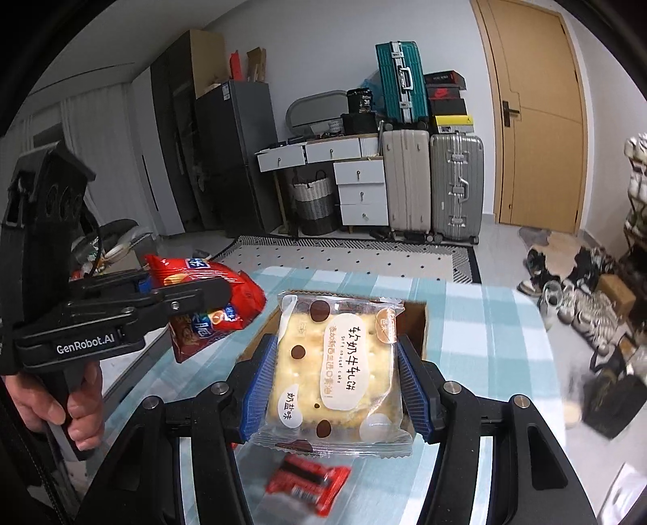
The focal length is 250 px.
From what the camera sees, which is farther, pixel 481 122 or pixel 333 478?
pixel 481 122

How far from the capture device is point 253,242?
8.161 ft

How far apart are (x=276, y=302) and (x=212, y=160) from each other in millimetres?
2337

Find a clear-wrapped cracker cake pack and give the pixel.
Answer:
(338, 368)

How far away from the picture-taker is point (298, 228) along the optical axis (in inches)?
97.58

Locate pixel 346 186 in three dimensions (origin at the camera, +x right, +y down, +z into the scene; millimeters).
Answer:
(92, -744, 1898)

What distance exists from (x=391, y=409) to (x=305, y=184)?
7.010ft

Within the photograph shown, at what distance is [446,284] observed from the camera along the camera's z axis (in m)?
0.538

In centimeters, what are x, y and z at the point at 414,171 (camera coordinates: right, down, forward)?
(56.8, -77.5, 160.6)

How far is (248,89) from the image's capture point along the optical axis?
1756mm

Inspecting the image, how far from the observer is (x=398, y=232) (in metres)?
2.003

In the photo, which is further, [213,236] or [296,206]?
[213,236]

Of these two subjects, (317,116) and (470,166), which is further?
(317,116)

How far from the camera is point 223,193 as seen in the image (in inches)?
92.61

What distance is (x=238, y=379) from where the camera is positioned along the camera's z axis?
0.079 metres

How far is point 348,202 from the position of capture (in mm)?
1986

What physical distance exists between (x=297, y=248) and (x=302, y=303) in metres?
2.085

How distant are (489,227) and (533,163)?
82.3cm
